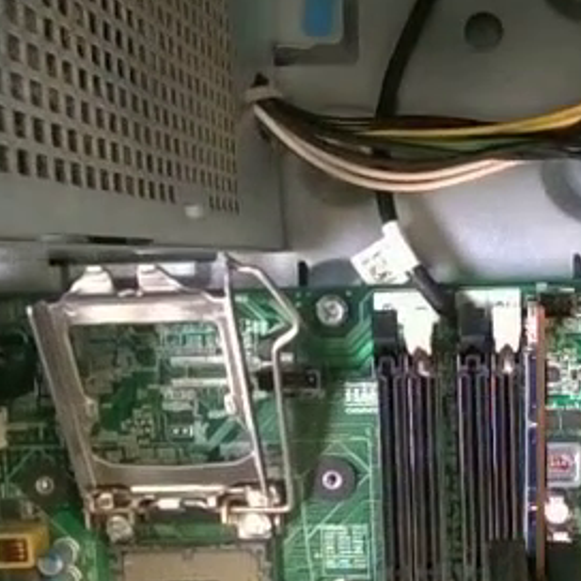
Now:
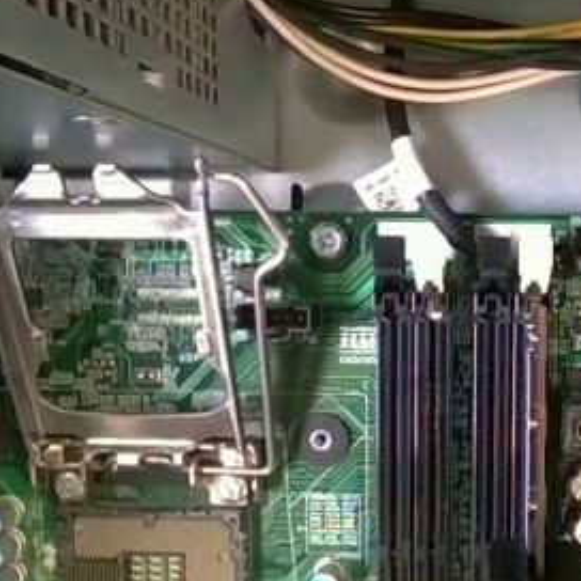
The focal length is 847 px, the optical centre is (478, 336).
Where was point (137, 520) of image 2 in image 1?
[177, 554]
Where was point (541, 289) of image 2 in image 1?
[513, 349]
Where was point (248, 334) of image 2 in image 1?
[268, 393]
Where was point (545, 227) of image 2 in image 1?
[515, 293]
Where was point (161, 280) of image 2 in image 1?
[190, 350]
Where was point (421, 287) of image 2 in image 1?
[412, 351]
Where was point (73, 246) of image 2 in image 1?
[116, 326]
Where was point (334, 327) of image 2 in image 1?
[339, 384]
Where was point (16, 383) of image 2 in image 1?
[72, 443]
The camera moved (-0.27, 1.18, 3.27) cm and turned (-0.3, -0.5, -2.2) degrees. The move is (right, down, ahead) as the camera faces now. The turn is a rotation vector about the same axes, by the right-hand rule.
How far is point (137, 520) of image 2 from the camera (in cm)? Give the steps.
Same point in image 1: (177, 554)
Lens distortion: small
Without the rotation = (177, 554) rotated by (0.3, 0.5, 2.2) degrees = (178, 537)
Parallax in x = 178 - 137 = 41 px
Pixels from centre = 178 - 478 = -300 px
Depth = (focal length * move right - pixels from centre * move ahead) / parallax = (847 * (-0.27) - (-300) * 3.27) / 41 = (-228.69 - (-981)) / 41 = 752.31 / 41 = 18.3 cm
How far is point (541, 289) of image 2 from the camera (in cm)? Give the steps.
Same point in image 1: (513, 349)
Lens distortion: small
Without the rotation = (513, 349) rotated by (0.3, 0.5, 2.2) degrees = (520, 346)
Parallax in y = 346 - 289 = 57 px
Pixels from centre = 346 - 336 = 10 px
Depth = (focal length * move down - pixels from centre * move ahead) / parallax = (847 * 1.18 - 10 * 3.27) / 57 = (999.46 - 32.7) / 57 = 966.76 / 57 = 17.0 cm
